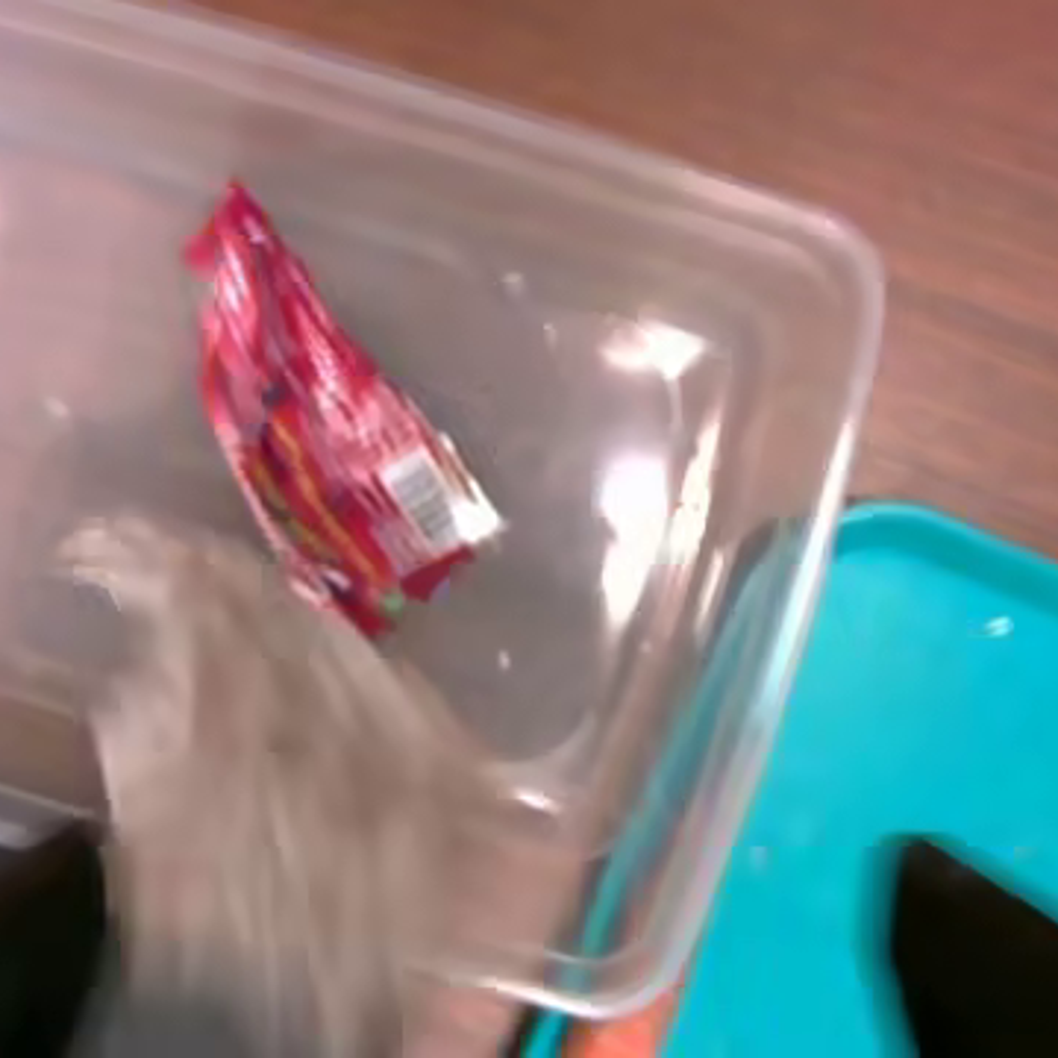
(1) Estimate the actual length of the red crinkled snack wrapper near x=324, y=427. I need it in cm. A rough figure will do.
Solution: 10
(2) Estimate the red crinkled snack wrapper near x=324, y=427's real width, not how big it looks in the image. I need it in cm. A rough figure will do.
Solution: 5
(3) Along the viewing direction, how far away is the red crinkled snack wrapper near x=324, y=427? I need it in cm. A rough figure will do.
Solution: 27
